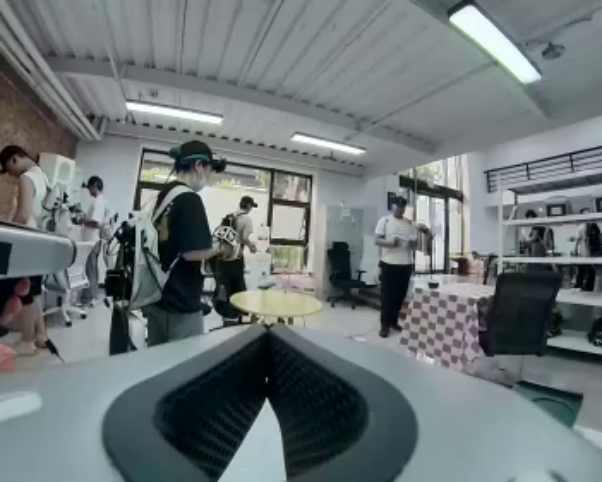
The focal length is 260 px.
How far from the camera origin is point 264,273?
453.4cm

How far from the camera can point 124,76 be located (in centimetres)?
217.0

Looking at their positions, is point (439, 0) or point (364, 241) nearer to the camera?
point (439, 0)

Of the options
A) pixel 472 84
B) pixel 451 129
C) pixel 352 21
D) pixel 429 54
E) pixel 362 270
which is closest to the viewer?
pixel 352 21

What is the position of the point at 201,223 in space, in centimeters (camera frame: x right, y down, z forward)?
(-43.9, -7.0, 109.3)

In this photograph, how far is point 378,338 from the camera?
3157 millimetres

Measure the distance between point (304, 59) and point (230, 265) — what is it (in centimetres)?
219.5

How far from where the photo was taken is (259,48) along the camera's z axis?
208.4 cm

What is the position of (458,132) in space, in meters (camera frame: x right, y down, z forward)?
(2.597, -1.662, 3.694)

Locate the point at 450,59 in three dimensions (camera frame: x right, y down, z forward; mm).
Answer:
(1528, -1722, 2033)

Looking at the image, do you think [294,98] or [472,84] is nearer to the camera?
[472,84]

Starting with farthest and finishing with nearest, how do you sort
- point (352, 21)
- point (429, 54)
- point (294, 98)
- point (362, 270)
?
point (362, 270), point (294, 98), point (429, 54), point (352, 21)

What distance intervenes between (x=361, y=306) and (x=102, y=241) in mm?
4354

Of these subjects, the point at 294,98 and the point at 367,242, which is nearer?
the point at 294,98

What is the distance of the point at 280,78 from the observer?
259.2cm

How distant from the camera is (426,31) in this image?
1722mm

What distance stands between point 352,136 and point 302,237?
232.8 centimetres

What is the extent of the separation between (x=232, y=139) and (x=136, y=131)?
5.964 ft

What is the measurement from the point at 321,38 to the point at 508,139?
307.1 cm

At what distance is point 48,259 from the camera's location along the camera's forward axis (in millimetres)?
131

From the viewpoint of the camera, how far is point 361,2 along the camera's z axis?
1.496 meters

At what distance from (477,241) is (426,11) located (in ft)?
22.883

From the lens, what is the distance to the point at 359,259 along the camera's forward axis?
17.990 ft
